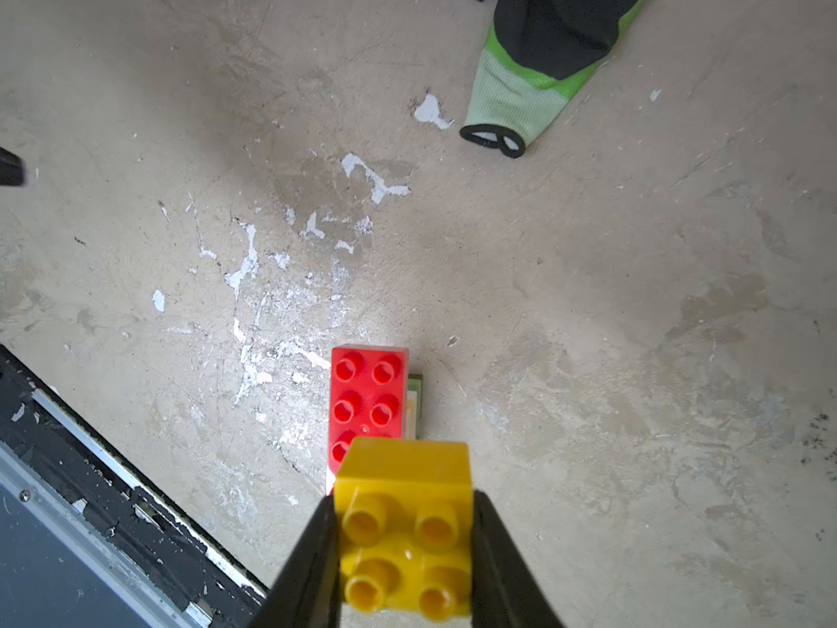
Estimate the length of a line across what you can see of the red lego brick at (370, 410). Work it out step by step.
True span ≈ 3.2 cm
Opposite edges: (329, 409), (404, 411)
Span in pixels = √((404 - 329)² + (411 - 409)²) = 75 px
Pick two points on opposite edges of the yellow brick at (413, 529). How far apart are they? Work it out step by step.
True span ≈ 2.9 cm
Opposite edges: (339, 527), (470, 531)
Span in pixels = √((470 - 339)² + (531 - 527)²) = 131 px
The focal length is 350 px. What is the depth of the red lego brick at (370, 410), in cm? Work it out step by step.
Depth = focal length × true span / span in pixels = 350 × 3.2 / 75 = 14.9 cm
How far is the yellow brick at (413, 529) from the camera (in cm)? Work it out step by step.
Depth = focal length × true span / span in pixels = 350 × 2.9 / 131 = 7.7 cm
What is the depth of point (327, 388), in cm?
29.2
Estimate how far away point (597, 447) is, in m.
0.266
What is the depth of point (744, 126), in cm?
25.1
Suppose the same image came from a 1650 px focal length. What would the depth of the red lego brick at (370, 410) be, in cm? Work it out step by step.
Depth = focal length × true span / span in pixels = 1650 × 3.2 / 75 = 70.4 cm
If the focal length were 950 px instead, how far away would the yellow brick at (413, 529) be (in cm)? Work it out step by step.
Depth = focal length × true span / span in pixels = 950 × 2.9 / 131 = 21.0 cm
